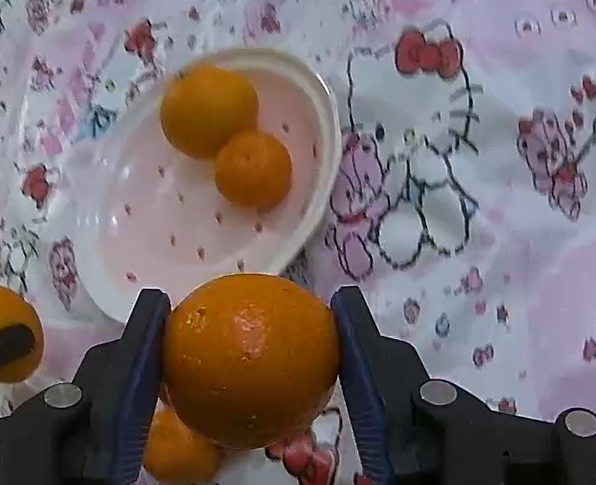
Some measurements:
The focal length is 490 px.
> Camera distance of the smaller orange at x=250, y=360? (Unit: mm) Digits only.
100
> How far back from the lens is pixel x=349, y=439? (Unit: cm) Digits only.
20.8
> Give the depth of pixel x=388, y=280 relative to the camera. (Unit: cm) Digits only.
22.8
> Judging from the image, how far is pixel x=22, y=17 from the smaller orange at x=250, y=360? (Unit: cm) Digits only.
56.1
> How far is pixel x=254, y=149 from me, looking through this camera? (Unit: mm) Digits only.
271
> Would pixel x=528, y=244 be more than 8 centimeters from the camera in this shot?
Yes.
